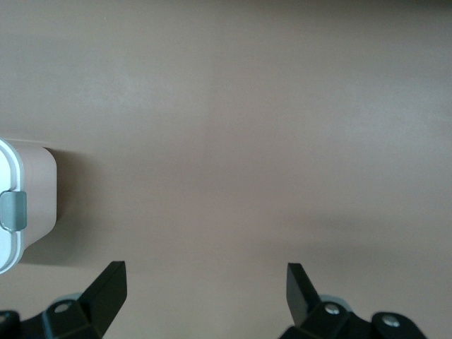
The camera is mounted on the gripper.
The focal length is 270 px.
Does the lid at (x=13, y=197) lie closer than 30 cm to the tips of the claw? No.
